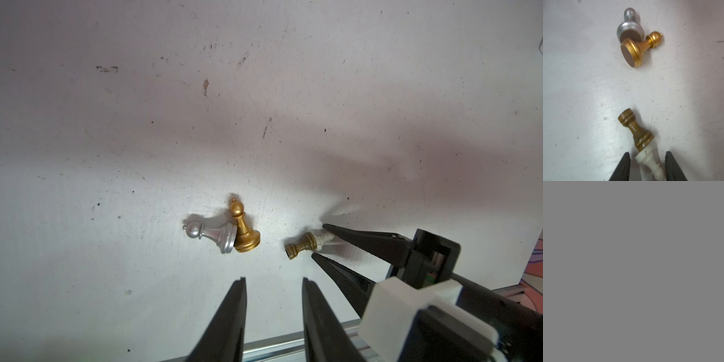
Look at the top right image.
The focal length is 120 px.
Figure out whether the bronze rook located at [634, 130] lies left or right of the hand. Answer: left
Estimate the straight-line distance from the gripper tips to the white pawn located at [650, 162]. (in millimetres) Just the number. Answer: 6
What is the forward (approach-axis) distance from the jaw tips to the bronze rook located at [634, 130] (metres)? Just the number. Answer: 0.009
